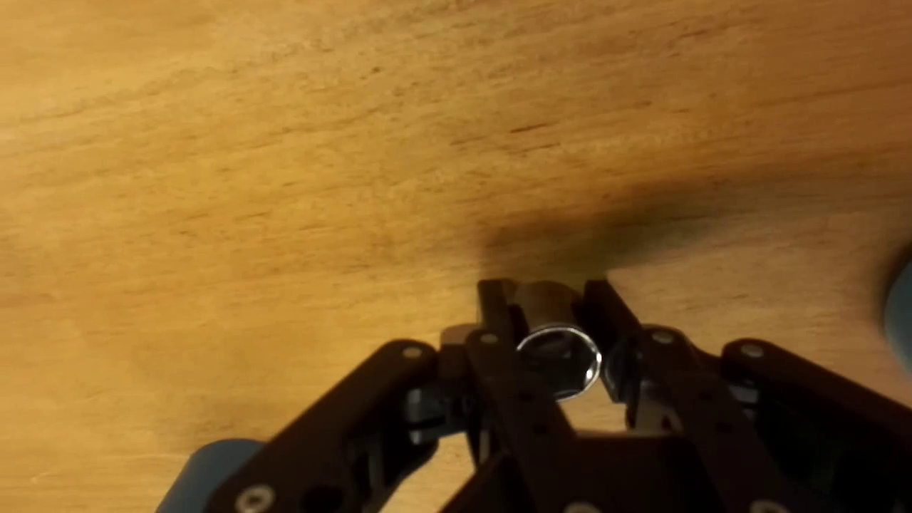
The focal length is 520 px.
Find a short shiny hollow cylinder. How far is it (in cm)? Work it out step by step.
Position in the image: (558, 351)
Edges: (531, 283), (576, 395)
Apparent size = sqrt((576 - 531)**2 + (395 - 283)**2) = 121 px
True size ~ 3.6 cm
Depth = focal length * true size / apparent size = 520 * 3.6 / 121 = 15.5 cm
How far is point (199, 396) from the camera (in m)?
0.216
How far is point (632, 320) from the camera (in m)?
0.141
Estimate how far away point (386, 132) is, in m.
0.159
